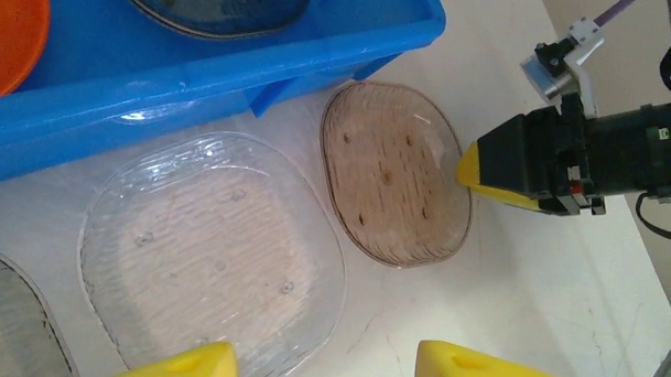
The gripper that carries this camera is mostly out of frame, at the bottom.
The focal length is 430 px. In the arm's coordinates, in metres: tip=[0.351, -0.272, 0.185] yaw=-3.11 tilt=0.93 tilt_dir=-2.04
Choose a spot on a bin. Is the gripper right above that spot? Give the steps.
Bin: at (186, 82)
Where the gripper would land: (155, 356)
Gap right in the image ~ -0.021 m (measured parallel to the ground, though from here the point appears right of the landing spot)
Gap up in the image ~ 0.102 m
Image right, in the arm's axes = (cos(yaw), sin(yaw)) = (cos(-3.11), sin(-3.11)) = (-1.000, -0.032)
Image up, in the arm's axes = (-sin(yaw), cos(yaw)) = (0.032, -1.000)
Move = gap right * image right + gap up * image up = -0.021 * (-1.000, -0.032) + 0.102 * (0.032, -1.000) = (0.024, -0.101) m
New position = tip + move = (0.351, -0.272) + (0.024, -0.101) = (0.375, -0.373) m
Distance to move = sqrt(0.024**2 + (-0.101)**2) = 0.104 m
Lined up (within 0.02 m)? 0.104 >= 0.02, so no
